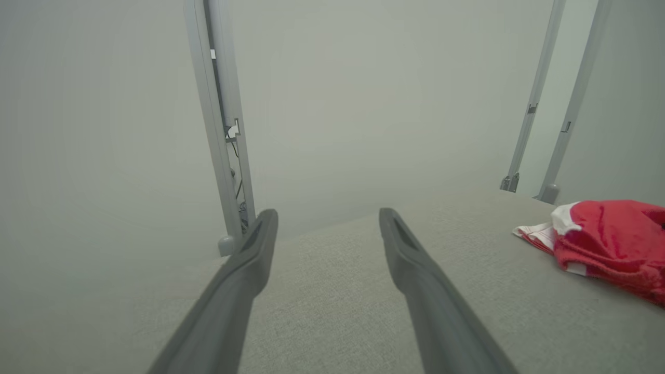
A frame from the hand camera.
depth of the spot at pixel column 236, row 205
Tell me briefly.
Around 58.1cm.
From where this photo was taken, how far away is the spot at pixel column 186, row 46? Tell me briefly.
Close to 43.4cm.
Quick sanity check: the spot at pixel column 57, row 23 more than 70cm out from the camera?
Nope.
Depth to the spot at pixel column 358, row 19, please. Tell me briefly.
About 55.4cm from the camera.
